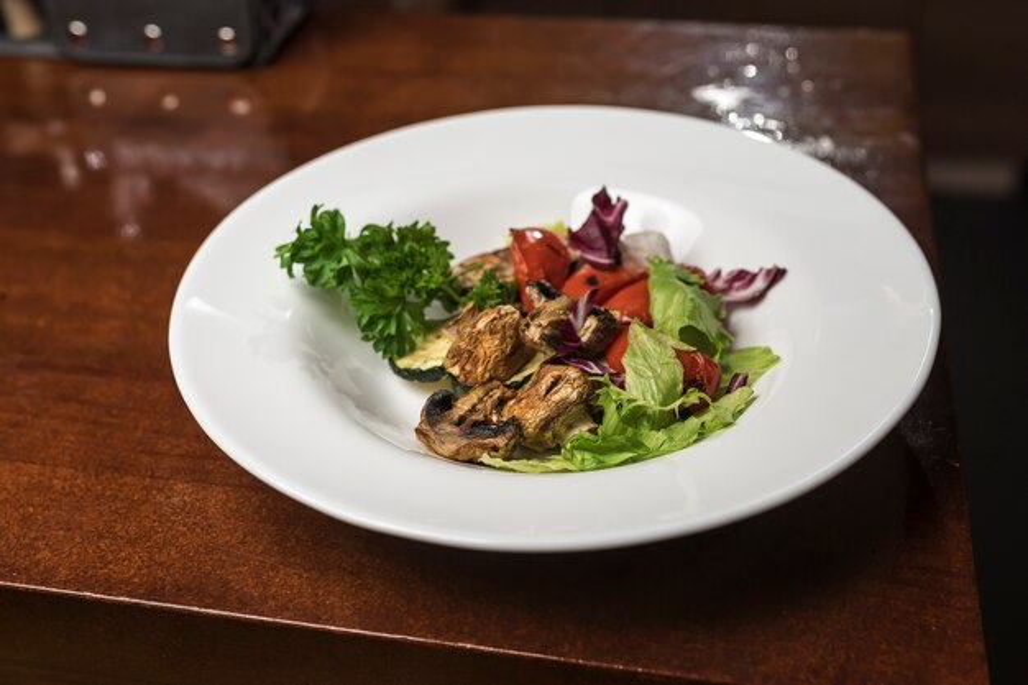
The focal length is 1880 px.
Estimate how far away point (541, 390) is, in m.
0.645
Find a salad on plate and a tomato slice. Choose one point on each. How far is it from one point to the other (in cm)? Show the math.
Salad on plate: at (547, 335), depth ≈ 66.4 cm
Tomato slice: at (539, 260), depth ≈ 70.8 cm
Difference in the image plane ≈ 2.9 cm
Depth difference = 70.8 - 66.4 = 4.4 cm
Distance = sqrt(difference in the image plane^2 + depth difference^2) = sqrt(2.9^2 + 4.4^2) = 5.3 cm
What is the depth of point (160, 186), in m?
0.852
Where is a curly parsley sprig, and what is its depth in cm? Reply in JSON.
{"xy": [385, 276], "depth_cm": 69.9}
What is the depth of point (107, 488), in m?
0.663
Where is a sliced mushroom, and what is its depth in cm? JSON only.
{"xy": [468, 424], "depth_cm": 64.4}
